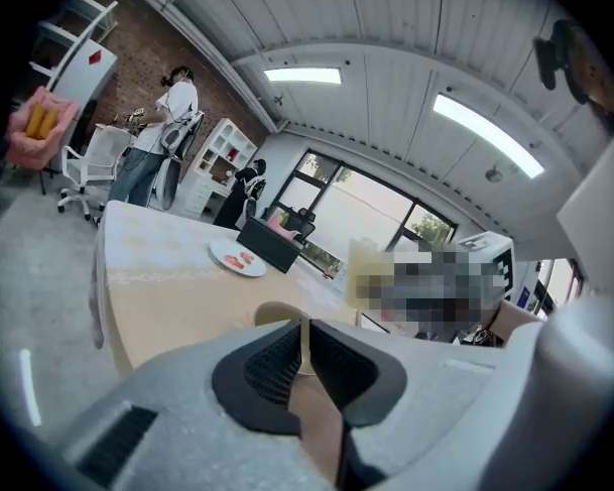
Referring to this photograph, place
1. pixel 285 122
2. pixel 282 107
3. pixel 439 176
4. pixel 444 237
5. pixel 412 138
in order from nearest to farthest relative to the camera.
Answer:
pixel 412 138, pixel 439 176, pixel 444 237, pixel 282 107, pixel 285 122

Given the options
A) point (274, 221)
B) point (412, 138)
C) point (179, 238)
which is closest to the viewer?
point (179, 238)

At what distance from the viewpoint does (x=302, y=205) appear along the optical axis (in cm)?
321.0

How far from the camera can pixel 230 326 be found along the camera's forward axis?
0.585ft

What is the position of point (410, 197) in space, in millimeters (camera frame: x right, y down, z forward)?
(2013, -939, 2544)

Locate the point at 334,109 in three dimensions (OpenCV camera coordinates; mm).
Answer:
(462, -2327, 2059)

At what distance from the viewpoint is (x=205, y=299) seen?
0.189m

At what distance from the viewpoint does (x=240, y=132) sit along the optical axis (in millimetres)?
2558

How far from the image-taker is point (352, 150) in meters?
2.630

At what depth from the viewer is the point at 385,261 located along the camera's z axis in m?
0.169

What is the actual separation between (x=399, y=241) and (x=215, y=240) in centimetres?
293.2

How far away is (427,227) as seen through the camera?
2409 millimetres

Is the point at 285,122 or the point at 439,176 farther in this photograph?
the point at 285,122

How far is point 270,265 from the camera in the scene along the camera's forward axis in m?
0.473

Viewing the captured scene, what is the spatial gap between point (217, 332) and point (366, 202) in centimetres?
312.8

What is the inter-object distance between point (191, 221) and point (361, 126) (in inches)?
114.74

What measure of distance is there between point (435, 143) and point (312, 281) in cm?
251.1

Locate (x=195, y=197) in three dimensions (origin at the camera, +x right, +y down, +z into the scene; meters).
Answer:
(-1.965, -0.849, 2.259)

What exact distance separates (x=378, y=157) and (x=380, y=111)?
3.031 feet

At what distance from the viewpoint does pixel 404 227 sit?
2.545 meters

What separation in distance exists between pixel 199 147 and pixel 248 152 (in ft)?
3.674

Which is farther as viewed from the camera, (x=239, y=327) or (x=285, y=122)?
(x=285, y=122)
